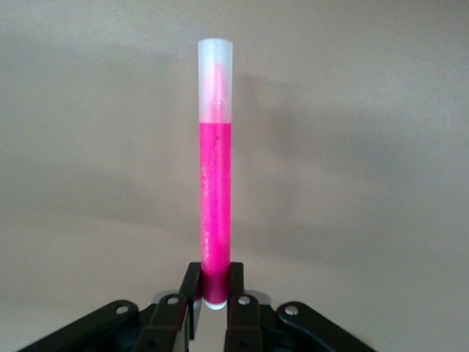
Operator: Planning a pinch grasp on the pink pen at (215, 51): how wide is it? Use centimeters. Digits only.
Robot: 1.4
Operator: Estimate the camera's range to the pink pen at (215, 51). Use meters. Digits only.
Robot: 0.117
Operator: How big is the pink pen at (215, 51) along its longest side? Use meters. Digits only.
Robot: 0.129
